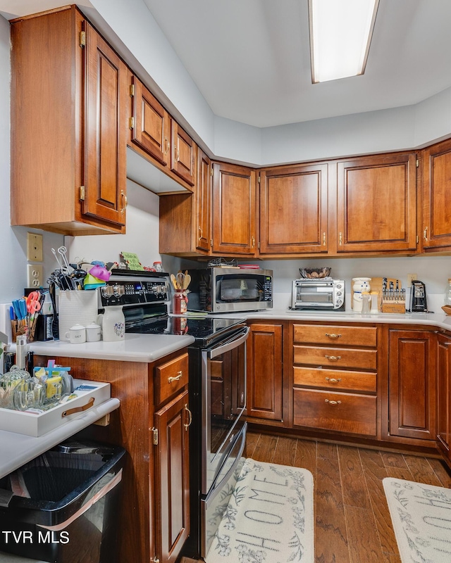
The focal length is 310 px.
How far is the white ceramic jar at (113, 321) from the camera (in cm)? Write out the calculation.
Edge pixels: (113, 306), (113, 341)
Actual size ≈ 14.2 cm
Size in the image = 341 - 306 = 35 px
Distance = focal length × actual size / size in the image = 310 × 14.2 / 35 = 125.8 cm
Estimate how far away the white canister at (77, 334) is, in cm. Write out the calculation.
Edge pixels: (65, 334), (86, 334)
Actual size ≈ 7.8 cm
Size in the image = 86 - 65 = 21 px
Distance = focal length × actual size / size in the image = 310 × 7.8 / 21 = 115.1 cm
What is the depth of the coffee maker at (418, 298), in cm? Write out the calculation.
Edge pixels: (419, 280), (419, 312)
Actual size ≈ 26.0 cm
Size in the image = 312 - 280 = 32 px
Distance = focal length × actual size / size in the image = 310 × 26.0 / 32 = 251.9 cm
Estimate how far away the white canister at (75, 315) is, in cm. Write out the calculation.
Edge pixels: (65, 290), (65, 340)
Actual size ≈ 20.2 cm
Size in the image = 340 - 290 = 50 px
Distance = focal length × actual size / size in the image = 310 × 20.2 / 50 = 125.2 cm
